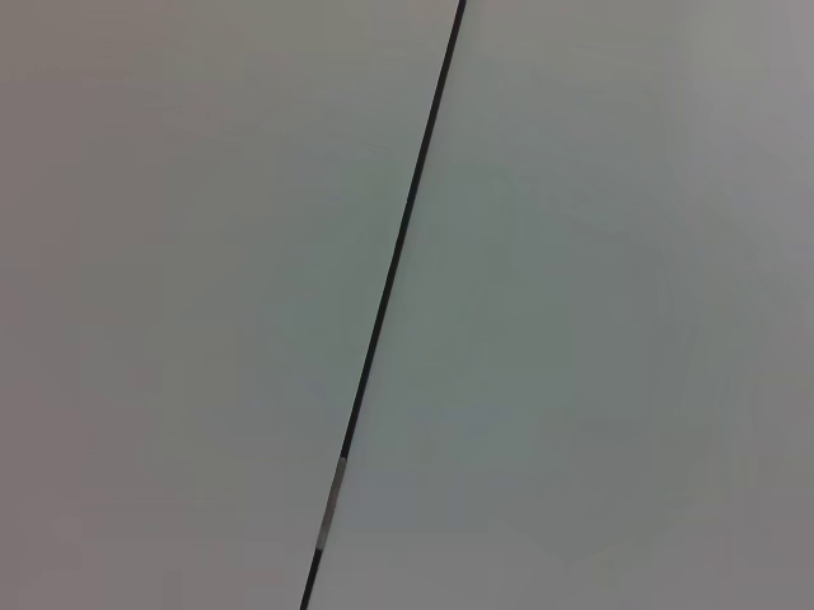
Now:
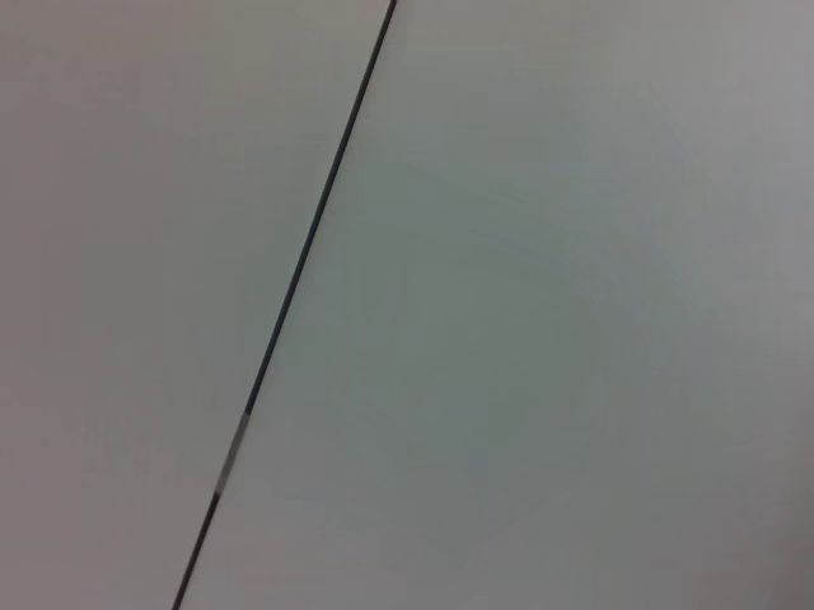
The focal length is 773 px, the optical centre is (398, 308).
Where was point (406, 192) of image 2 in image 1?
[500, 194]
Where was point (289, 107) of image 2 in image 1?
[362, 111]
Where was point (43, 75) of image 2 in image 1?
[94, 102]
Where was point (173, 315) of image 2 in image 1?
[255, 354]
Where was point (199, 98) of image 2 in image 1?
[263, 111]
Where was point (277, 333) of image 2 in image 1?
[369, 364]
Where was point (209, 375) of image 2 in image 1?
[299, 417]
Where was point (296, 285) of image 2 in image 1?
[386, 309]
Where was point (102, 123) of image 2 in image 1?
[162, 150]
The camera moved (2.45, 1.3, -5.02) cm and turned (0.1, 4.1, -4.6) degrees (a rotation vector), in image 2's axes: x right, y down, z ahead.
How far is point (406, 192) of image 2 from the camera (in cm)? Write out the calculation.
Match in image 1: (500, 194)
Lens distortion: small
Without the rotation = (500, 194) rotated by (-0.1, -4.1, 4.6) degrees = (453, 202)
Shift in x = 453 - 406 = 47 px
Pixels from centre = 453 - 398 = 55 px
Depth = (focal length * move right - pixels from centre * move ahead) / shift = (773 * 2.45 - 55 * (-5.02)) / 47 = (1893.85 - (-276.1)) / 47 = 2169.95 / 47 = 46.2 cm
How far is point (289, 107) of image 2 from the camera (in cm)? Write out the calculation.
Match in image 1: (362, 111)
Lens distortion: small
Without the rotation = (362, 111) rotated by (-0.1, -4.1, 4.6) degrees = (322, 107)
Shift in x = 322 - 289 = 33 px
Pixels from centre = 322 - 398 = -76 px
Depth = (focal length * move right - pixels from centre * move ahead) / shift = (773 * 2.45 - (-76) * (-5.02)) / 33 = (1893.85 - 381.52) / 33 = 1512.33 / 33 = 45.8 cm
